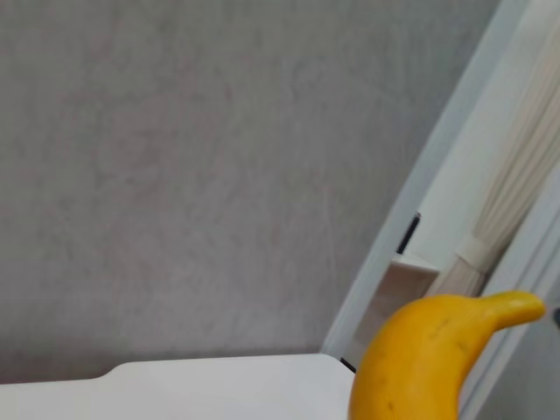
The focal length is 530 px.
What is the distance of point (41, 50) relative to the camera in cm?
39.2

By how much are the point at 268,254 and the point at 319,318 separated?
186 mm

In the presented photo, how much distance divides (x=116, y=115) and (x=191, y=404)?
0.968 ft

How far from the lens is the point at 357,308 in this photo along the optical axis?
0.827 meters

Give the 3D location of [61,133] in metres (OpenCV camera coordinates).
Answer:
(-0.169, -0.063, 0.428)

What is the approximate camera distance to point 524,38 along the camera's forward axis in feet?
7.280

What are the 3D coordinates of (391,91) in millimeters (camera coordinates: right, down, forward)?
(144, -149, 658)

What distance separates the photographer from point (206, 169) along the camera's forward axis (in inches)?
20.97

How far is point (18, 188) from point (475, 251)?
2.118 m

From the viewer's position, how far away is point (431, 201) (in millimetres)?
2412

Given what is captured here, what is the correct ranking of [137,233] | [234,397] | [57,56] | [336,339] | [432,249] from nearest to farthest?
[57,56], [137,233], [234,397], [336,339], [432,249]

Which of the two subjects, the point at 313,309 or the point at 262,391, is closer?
the point at 262,391

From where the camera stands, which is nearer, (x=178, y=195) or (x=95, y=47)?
(x=95, y=47)

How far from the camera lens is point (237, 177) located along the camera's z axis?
56.3cm

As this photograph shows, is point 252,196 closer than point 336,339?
Yes

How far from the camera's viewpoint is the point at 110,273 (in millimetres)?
516

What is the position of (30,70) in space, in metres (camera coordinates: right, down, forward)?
(-0.178, -0.104, 0.393)

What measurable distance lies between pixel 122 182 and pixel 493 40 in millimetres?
555

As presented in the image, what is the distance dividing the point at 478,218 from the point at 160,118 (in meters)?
2.032

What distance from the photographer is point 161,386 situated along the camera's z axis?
549 millimetres

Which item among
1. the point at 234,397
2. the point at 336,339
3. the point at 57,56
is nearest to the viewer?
the point at 57,56

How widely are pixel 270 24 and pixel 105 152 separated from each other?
19.5 centimetres

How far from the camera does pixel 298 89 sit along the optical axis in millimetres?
563
